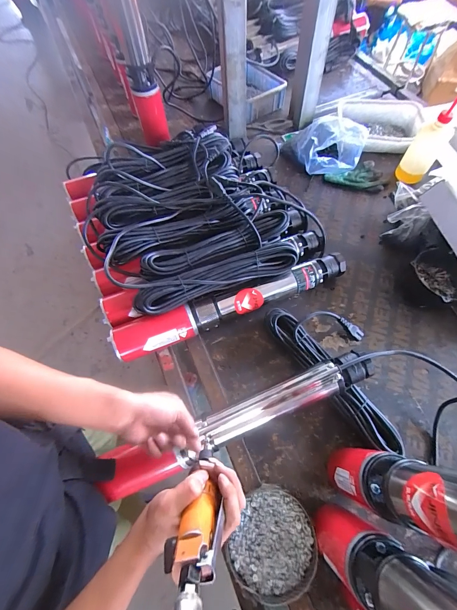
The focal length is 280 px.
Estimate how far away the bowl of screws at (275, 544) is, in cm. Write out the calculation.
Edge pixels: (269, 484), (269, 605)
True size: about 19.5 cm
Size in the image = 605 - 484 = 121 px
Distance from the camera = focal length * true size / size in the image = 280 * 19.5 / 121 = 45.1 cm
